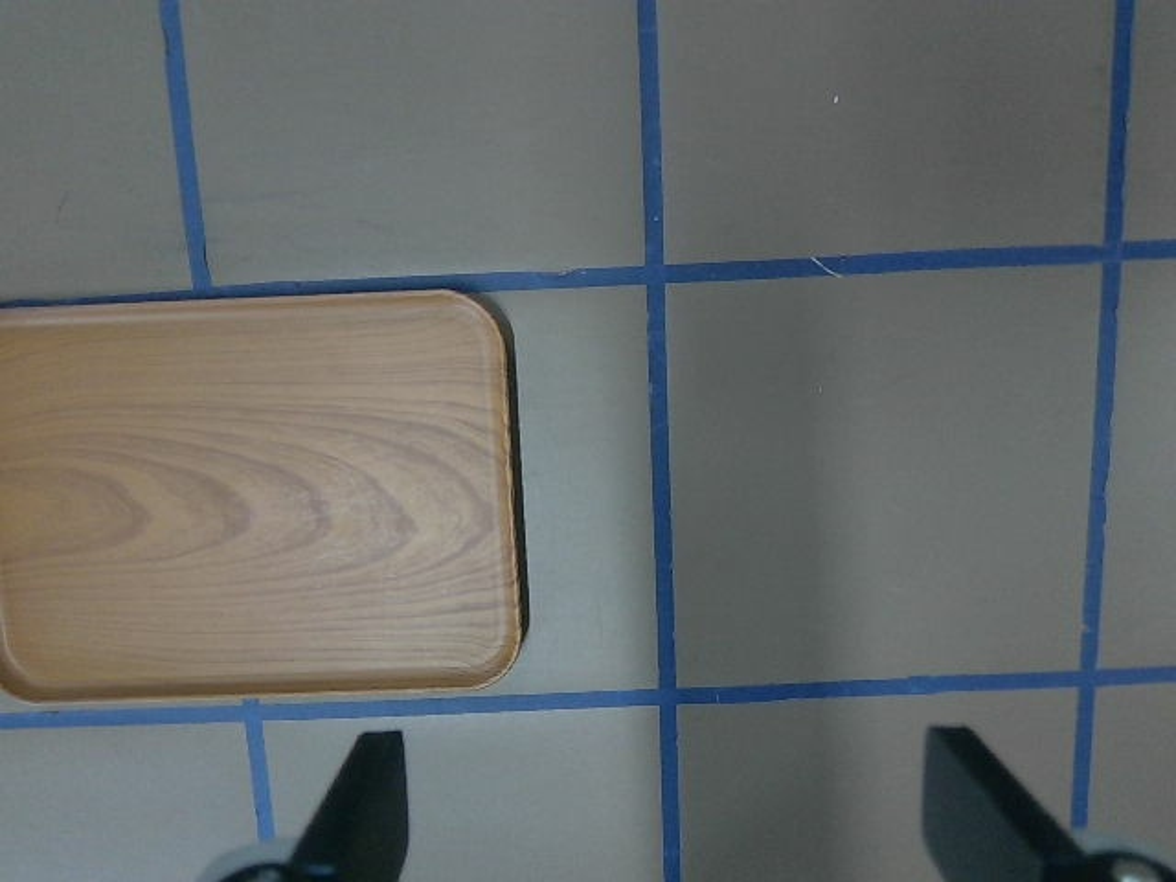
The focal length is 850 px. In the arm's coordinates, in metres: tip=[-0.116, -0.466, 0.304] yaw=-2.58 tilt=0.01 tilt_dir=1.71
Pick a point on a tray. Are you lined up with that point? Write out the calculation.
Tray: at (260, 491)
Where the gripper would land: (620, 480)
Offset right in the picture ≈ -0.201 m
Offset up in the picture ≈ -0.002 m
Picture right, in the arm's axes = (cos(yaw), sin(yaw)) = (cos(-2.58), sin(-2.58)) = (-0.846, -0.533)
Picture up, in the arm's axes = (-sin(yaw), cos(yaw)) = (0.533, -0.846)
Move = offset right * picture right + offset up * picture up = -0.201 * (-0.846, -0.533) + (-0.002) * (0.533, -0.846) = (0.169, 0.109) m
Target = tip + move = (-0.116, -0.466) + (0.169, 0.109) = (0.053, -0.357) m
Length of the move = sqrt(0.169^2 + 0.109^2) = 0.201 m
Lined up (within 0.02 m)? 0.201 >= 0.02, so no
